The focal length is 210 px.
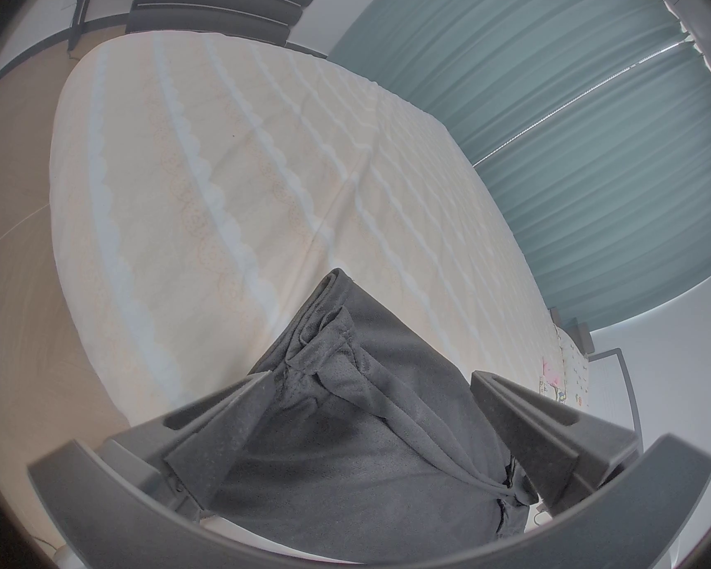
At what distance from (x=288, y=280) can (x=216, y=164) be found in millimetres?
114

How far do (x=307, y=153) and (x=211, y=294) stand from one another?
18.2 cm

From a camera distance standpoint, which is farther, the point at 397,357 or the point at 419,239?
the point at 419,239

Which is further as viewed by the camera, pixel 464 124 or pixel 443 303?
pixel 464 124

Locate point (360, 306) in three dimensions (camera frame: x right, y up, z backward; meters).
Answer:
(0.004, -0.018, -0.174)

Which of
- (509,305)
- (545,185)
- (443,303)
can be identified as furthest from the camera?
(545,185)

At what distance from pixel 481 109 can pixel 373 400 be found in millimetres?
1760

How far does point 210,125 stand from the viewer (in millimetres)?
147

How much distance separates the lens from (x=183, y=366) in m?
0.099

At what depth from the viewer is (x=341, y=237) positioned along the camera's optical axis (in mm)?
205

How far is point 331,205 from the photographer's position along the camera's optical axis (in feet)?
0.689

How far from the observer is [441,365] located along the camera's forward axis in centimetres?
20.2

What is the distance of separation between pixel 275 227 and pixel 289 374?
0.362ft

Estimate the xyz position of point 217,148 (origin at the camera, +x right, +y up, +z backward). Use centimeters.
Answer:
(-12.2, 11.5, -14.8)

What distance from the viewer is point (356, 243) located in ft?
0.706

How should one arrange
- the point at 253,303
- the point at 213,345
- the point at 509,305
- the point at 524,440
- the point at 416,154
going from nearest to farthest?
the point at 524,440, the point at 213,345, the point at 253,303, the point at 416,154, the point at 509,305

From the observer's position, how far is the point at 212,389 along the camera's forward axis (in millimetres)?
104

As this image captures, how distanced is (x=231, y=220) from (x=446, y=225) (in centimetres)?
35.6

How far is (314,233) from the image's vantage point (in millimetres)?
187

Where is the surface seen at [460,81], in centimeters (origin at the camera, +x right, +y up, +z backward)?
(71.4, 140.8, -100.6)

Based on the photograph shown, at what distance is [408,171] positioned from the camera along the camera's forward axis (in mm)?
365

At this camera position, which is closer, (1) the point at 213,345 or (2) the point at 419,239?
(1) the point at 213,345

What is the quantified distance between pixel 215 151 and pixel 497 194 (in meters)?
1.668
